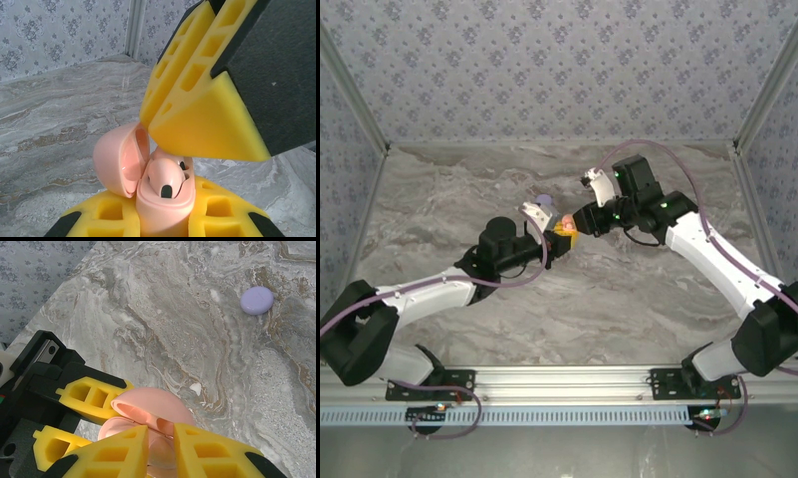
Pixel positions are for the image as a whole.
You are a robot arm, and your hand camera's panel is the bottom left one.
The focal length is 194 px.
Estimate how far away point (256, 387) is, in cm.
28.6
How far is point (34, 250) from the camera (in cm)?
53.9
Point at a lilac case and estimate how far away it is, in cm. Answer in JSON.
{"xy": [256, 300], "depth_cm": 30.9}
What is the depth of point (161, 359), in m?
0.36
